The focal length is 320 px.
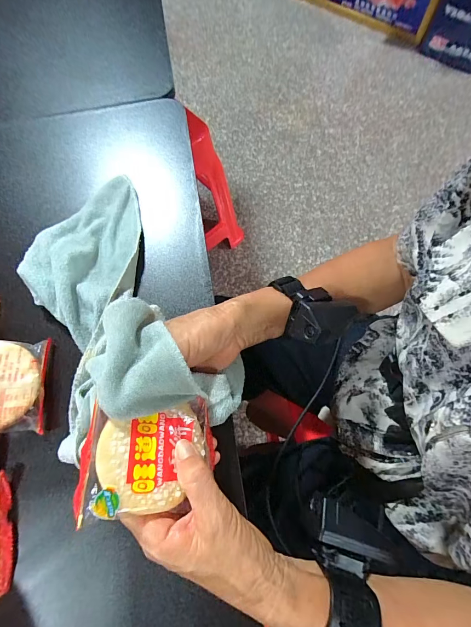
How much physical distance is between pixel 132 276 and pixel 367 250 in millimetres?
255

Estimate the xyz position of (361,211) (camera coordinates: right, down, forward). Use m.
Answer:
(0.496, -0.403, 1.255)

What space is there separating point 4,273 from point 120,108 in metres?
0.349

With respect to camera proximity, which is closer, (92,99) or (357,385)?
(357,385)

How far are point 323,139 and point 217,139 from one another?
18.57 inches

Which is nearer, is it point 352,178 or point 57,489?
point 57,489

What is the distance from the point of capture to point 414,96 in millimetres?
1485

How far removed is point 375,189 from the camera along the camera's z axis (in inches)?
50.72

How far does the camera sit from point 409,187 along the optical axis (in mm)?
1267

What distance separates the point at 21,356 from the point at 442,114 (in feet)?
6.118

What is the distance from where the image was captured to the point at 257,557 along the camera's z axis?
0.681 ft

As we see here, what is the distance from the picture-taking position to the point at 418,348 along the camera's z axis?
257 mm

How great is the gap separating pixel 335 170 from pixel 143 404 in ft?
4.550

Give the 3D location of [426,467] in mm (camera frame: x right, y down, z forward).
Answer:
(144, 116, 239)

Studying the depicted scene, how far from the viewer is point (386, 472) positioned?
31.9 centimetres

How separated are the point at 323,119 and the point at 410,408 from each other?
5.063 ft

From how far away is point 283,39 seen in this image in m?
1.631

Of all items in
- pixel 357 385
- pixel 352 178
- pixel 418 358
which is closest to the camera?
pixel 418 358

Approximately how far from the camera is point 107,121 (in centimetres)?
42.9

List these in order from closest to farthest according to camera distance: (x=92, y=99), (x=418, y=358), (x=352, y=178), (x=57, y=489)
(x=418, y=358), (x=57, y=489), (x=92, y=99), (x=352, y=178)

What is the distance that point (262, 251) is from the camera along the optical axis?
1.201 m

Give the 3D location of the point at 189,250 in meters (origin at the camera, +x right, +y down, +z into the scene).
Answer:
(-0.051, -0.071, 0.355)

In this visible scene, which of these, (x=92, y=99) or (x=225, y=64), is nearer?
(x=92, y=99)
